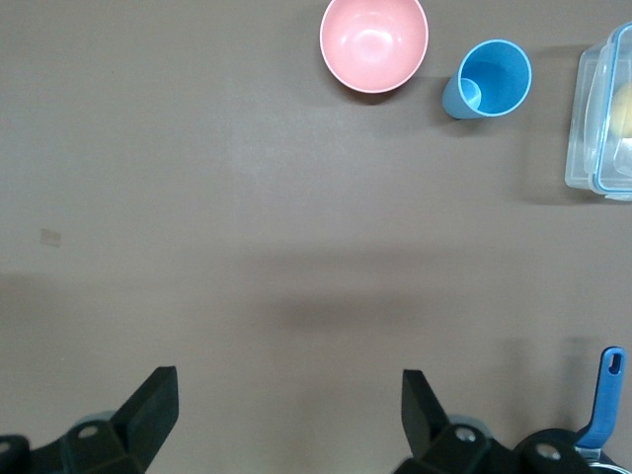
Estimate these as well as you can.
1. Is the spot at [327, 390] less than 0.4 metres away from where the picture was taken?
No.
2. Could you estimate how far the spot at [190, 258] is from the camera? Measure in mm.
570 millimetres.
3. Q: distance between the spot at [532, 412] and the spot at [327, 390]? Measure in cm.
32.8 centimetres.
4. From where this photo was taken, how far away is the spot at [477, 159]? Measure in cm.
54.3 centimetres.
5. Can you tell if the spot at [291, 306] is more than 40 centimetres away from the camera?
Yes.
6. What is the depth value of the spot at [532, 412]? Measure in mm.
600 millimetres.
